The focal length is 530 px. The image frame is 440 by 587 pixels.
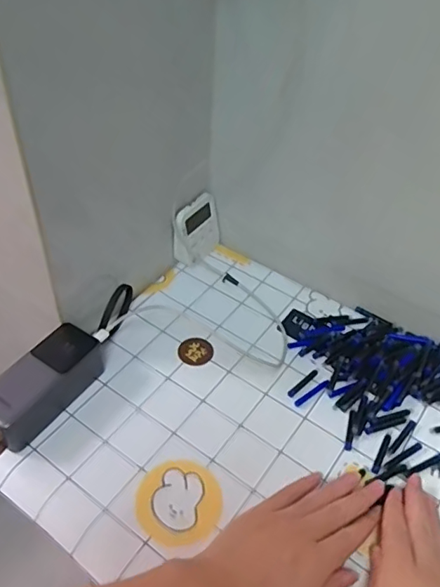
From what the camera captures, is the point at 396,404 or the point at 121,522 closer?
the point at 121,522

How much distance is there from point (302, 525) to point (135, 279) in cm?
36.2

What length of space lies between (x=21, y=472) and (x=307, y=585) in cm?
27.9

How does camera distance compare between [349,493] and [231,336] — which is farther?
[231,336]

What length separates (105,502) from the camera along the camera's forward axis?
48.1 cm

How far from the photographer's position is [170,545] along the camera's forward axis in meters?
0.460

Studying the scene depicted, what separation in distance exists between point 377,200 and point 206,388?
28.2cm

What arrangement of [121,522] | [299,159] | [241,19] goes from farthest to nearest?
[299,159] > [241,19] > [121,522]

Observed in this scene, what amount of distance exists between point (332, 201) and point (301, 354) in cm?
18.4

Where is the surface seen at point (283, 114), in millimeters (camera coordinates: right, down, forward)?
(69, -195, 583)

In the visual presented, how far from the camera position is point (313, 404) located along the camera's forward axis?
1.869ft

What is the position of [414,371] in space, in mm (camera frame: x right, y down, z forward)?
(215, 87, 594)

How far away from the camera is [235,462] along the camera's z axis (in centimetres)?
51.9

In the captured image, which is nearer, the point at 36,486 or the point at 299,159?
the point at 36,486

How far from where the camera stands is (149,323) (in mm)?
634

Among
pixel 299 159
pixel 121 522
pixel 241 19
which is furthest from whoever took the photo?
pixel 299 159

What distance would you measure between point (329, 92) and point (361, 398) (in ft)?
1.051

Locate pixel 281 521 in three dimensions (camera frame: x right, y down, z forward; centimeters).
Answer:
(5.1, 19.1, 44.7)

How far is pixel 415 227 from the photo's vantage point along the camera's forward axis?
0.585 m

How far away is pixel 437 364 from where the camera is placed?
606mm

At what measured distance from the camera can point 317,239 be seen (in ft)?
2.232

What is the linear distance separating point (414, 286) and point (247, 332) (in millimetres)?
202

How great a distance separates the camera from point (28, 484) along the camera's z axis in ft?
1.624
